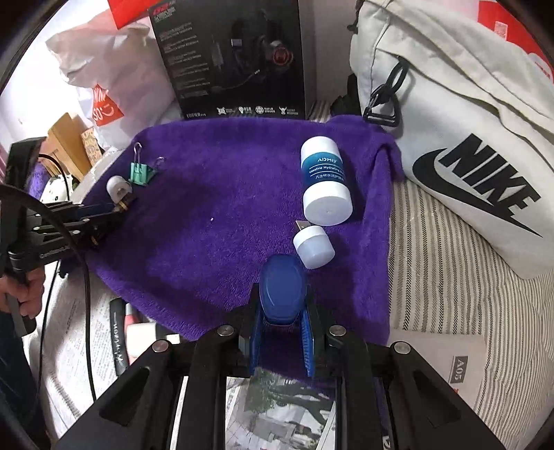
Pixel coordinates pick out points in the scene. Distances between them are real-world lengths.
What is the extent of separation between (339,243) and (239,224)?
0.268ft

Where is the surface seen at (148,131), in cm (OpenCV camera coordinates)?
(-20.3, -16.0, 24.8)

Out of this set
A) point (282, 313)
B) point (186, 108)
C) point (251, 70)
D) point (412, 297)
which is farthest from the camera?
point (186, 108)

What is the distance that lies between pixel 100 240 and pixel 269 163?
0.705 ft

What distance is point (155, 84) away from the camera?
227 mm

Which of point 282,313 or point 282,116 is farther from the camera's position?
point 282,116

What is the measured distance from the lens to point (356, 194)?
174 mm

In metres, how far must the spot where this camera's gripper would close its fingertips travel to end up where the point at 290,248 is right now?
0.041

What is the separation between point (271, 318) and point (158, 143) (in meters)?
0.291

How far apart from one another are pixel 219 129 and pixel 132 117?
0.181 metres

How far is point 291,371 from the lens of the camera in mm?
105

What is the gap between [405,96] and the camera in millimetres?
121

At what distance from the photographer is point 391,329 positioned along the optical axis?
0.397 ft

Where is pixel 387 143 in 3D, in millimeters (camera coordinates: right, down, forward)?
(92, -82, 156)

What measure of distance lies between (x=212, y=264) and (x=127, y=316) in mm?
88

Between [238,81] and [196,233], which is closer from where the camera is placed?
[196,233]

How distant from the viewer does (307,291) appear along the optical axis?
0.364 feet

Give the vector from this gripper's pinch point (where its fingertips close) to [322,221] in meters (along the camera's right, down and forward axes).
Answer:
(0.030, -0.048, 0.029)

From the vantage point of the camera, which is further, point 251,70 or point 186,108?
point 186,108

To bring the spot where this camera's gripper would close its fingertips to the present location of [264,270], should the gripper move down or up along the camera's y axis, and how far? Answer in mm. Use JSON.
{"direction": "up", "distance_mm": 18}

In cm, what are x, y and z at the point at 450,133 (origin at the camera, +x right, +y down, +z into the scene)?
(12.9, -7.9, 11.0)

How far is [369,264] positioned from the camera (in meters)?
0.119

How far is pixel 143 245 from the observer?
17.3 cm

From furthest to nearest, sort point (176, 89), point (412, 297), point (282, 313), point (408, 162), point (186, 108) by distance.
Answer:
point (186, 108) → point (176, 89) → point (408, 162) → point (412, 297) → point (282, 313)

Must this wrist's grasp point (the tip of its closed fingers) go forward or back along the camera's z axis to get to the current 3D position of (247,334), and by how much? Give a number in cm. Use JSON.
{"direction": "back", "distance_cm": 5.5}

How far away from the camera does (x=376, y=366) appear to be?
2.46 inches

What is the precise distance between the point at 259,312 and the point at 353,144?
16.8 cm
